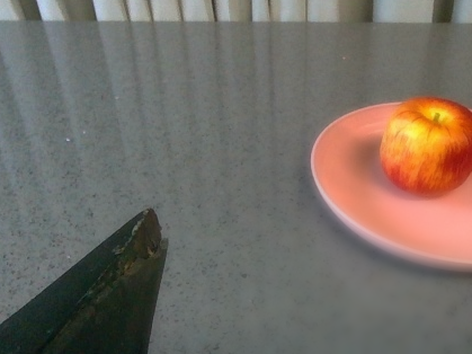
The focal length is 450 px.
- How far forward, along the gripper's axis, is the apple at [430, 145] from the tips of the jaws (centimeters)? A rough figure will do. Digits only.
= 18
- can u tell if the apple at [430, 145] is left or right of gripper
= right
